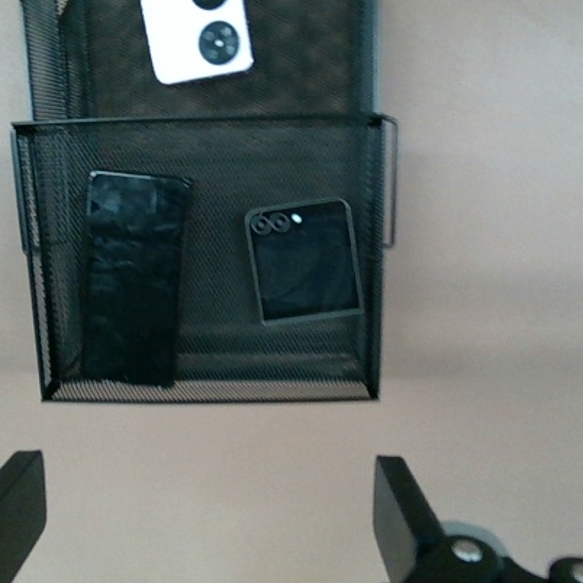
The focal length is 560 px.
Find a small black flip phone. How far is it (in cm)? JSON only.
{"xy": [305, 261], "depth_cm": 38.9}
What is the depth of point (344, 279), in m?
0.389
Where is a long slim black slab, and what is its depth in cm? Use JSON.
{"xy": [135, 279], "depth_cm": 39.7}
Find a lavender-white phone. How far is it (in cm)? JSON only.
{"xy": [197, 16], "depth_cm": 41.9}
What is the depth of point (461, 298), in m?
0.532
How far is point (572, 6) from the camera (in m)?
0.484
